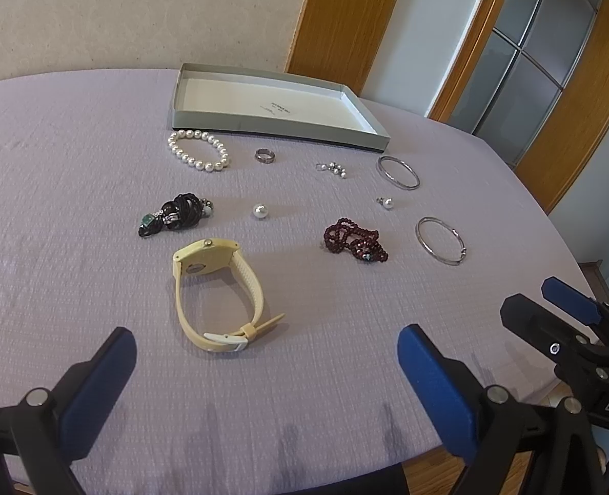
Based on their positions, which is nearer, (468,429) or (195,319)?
(468,429)

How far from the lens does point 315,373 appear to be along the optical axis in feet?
0.66

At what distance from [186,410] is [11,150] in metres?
0.35

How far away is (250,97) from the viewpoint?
0.44 metres

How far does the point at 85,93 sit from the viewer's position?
34.5 centimetres

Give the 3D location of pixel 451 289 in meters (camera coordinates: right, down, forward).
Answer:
(0.154, 0.043, 0.299)

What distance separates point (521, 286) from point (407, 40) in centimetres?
50.0

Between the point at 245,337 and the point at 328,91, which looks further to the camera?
the point at 328,91

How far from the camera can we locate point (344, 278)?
26.4cm

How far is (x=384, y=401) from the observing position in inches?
7.93

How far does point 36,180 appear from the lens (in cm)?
22.2

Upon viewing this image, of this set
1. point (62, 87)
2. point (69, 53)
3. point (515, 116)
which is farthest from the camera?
point (515, 116)

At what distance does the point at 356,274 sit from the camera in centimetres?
27.1

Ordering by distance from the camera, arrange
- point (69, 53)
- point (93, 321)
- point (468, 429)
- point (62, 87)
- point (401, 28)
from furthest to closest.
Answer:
point (401, 28) > point (69, 53) > point (62, 87) > point (93, 321) > point (468, 429)

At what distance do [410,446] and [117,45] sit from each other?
0.68m

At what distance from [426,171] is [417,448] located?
15.30 inches

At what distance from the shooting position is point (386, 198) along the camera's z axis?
0.36 meters

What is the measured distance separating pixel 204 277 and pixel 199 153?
16.1cm

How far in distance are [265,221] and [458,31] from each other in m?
0.62

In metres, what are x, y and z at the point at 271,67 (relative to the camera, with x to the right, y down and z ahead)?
(-0.055, -0.340, 0.523)

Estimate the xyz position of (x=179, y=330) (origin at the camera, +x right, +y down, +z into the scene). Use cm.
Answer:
(-8.2, 5.5, 19.1)

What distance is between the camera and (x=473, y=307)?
0.29 metres

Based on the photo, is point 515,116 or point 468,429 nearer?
point 468,429
